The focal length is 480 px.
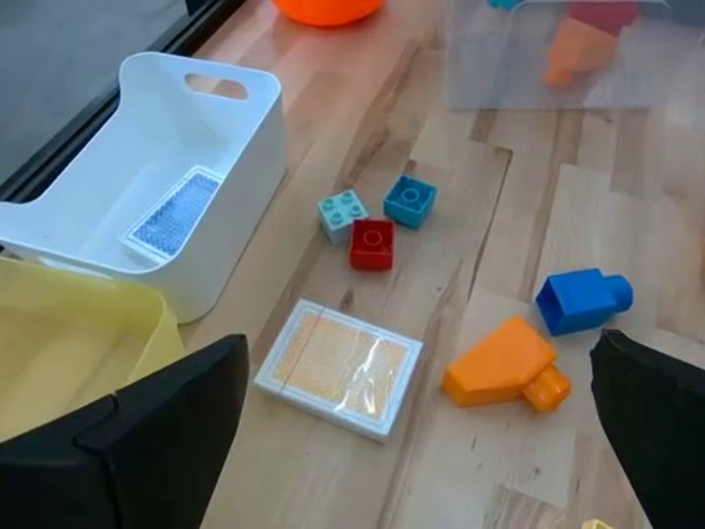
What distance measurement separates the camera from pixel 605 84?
43.3cm

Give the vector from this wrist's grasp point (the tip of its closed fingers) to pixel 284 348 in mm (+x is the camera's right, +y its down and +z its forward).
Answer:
(-59, 35, 203)

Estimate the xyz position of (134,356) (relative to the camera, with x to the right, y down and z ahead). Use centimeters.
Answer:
(-15.0, 6.3, 33.2)

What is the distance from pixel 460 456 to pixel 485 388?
4.6cm

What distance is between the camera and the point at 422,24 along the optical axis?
0.551 metres

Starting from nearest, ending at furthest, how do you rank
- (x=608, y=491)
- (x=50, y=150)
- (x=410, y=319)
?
(x=608, y=491) → (x=410, y=319) → (x=50, y=150)

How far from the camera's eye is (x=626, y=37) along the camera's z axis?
0.391m

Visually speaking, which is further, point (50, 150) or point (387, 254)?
point (50, 150)

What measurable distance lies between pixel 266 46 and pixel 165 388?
0.530 m

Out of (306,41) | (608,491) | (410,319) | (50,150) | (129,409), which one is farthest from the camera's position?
(306,41)

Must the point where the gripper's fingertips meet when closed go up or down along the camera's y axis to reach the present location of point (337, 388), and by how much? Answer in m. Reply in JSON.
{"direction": "down", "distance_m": 0.057}

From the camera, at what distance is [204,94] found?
411mm

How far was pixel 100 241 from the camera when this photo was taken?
38.2 cm

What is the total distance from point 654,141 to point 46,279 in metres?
0.509

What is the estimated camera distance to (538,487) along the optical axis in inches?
10.84

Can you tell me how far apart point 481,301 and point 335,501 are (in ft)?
0.551

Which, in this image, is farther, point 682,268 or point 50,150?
point 50,150

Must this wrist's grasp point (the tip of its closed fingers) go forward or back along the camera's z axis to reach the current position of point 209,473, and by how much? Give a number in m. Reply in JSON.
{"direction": "back", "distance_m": 0.021}

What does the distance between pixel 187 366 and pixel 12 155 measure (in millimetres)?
2000

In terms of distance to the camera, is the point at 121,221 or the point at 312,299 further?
the point at 121,221

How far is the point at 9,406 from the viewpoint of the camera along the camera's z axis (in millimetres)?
316

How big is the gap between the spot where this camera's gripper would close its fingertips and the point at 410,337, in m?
0.228

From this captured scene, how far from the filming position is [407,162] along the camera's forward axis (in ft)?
1.402

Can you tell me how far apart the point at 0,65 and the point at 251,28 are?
1.477 m

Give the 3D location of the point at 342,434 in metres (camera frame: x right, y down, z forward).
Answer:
(-0.006, 0.107, 0.298)

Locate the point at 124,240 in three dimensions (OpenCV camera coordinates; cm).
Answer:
(-17.1, -1.8, 36.4)

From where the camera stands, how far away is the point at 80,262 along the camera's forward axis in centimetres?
28.4
